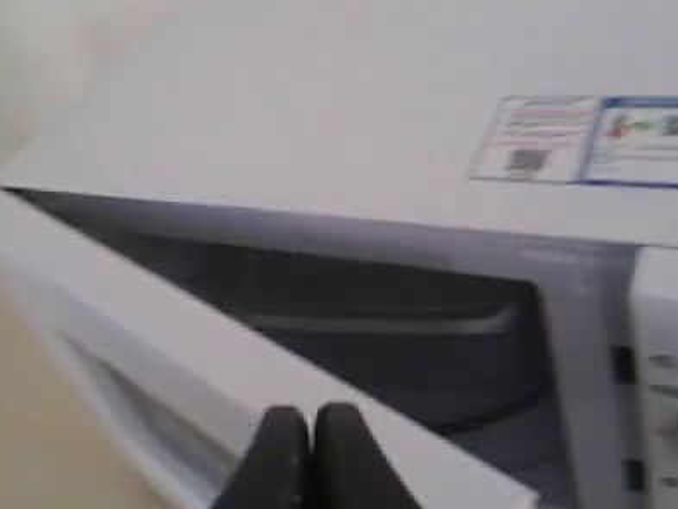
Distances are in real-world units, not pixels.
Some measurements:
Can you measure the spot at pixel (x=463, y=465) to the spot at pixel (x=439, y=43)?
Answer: 29.0 centimetres.
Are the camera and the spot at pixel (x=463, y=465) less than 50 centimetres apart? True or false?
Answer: True.
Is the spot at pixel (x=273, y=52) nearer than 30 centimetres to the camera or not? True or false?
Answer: False.
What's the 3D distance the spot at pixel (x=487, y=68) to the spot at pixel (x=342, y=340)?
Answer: 19.5 centimetres.
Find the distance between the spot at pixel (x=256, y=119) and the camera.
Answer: 46.3 centimetres.
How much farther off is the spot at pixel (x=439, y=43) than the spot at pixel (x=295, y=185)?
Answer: 7.7 centimetres.
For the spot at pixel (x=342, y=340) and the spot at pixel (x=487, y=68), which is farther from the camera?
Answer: The spot at pixel (x=342, y=340).
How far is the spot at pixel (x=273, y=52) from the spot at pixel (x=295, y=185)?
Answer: 15.7 centimetres.
